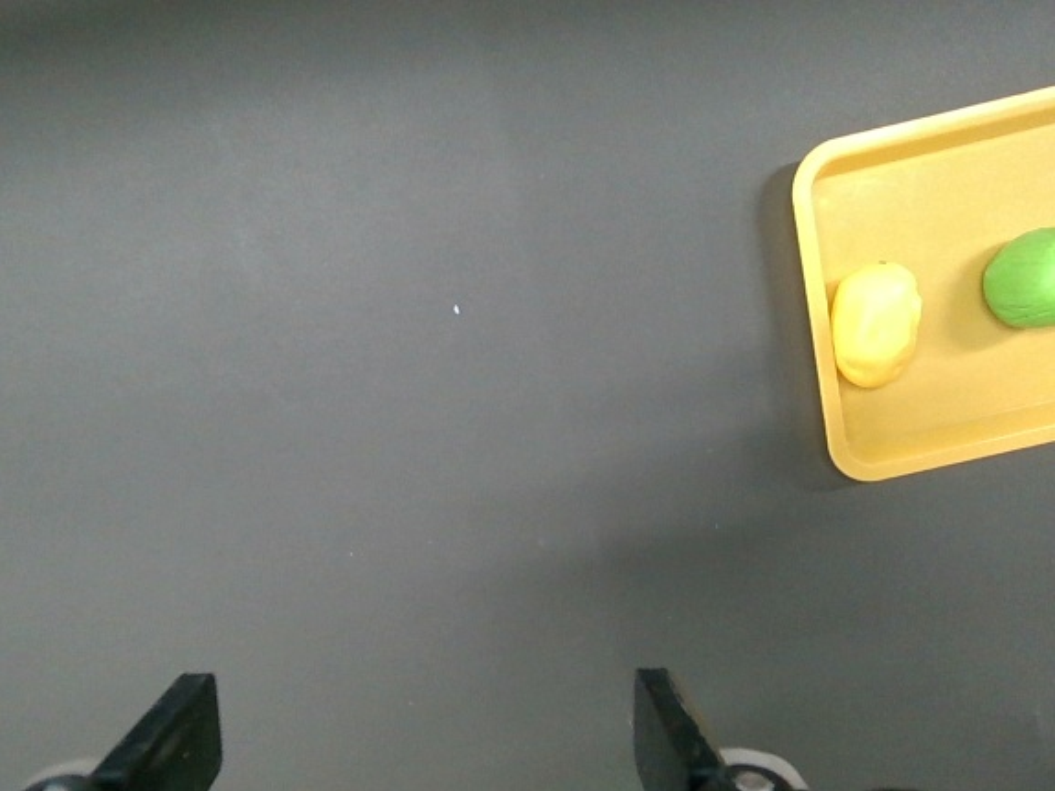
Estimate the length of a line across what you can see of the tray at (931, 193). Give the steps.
True size ≈ 26.3 cm
Opposite edges: (919, 119), (967, 459)
Size in pixels = √((967 − 919)² + (459 − 119)²) = 343 px
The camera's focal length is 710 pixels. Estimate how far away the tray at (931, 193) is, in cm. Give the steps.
Depth = focal length × true size ÷ size in pixels = 710 × 26.3 ÷ 343 = 54.4 cm
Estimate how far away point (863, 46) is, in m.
0.53
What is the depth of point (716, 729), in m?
0.62
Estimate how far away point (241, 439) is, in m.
0.57
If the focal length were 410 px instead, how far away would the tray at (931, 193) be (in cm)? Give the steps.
Depth = focal length × true size ÷ size in pixels = 410 × 26.3 ÷ 343 = 31.4 cm
